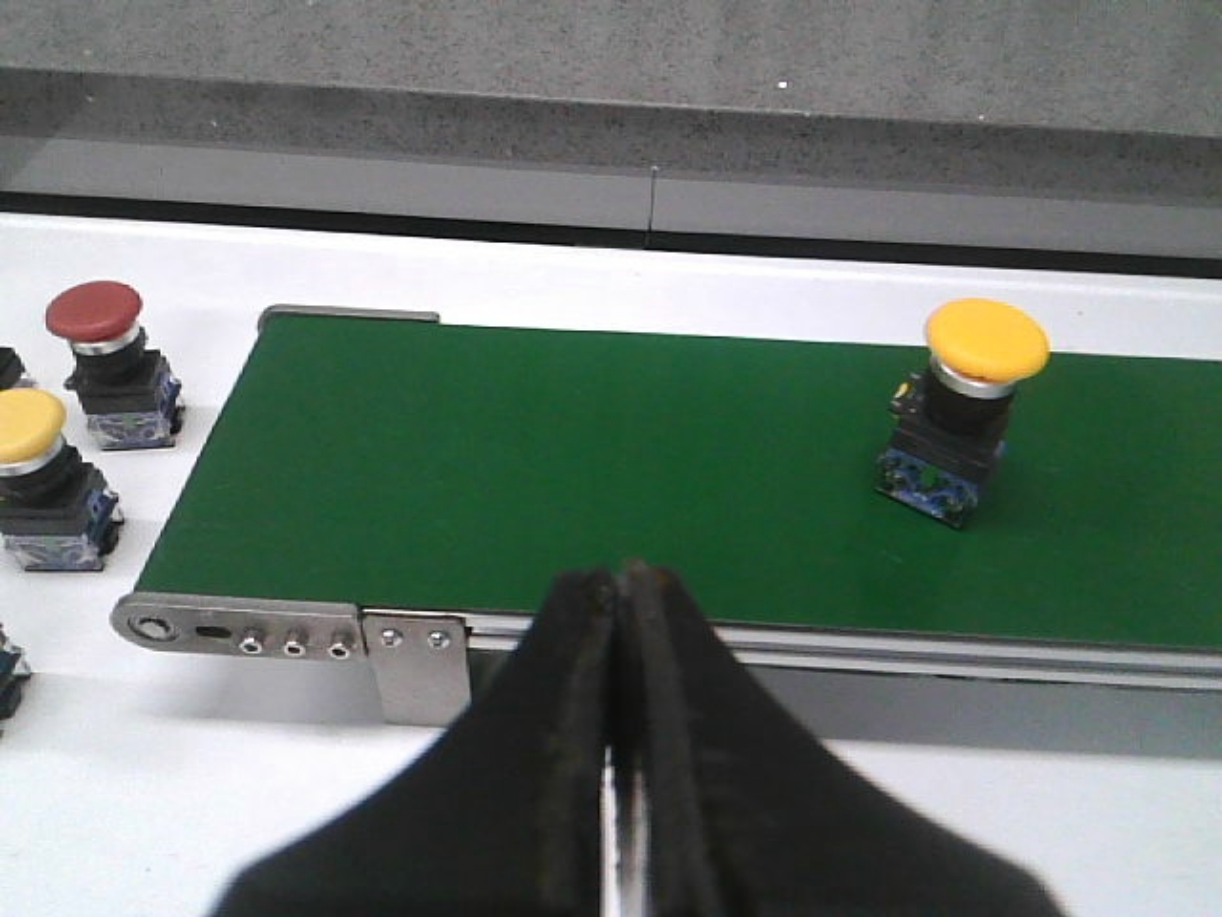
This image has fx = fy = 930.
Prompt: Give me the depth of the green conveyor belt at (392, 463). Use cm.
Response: 34.0 cm.

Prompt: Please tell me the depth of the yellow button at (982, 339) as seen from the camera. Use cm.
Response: 31.9 cm.

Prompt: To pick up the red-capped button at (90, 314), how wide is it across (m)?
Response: 0.037 m.

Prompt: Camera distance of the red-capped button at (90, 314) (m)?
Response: 0.395 m.

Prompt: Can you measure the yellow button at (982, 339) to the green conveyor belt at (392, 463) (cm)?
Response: 21.1 cm.

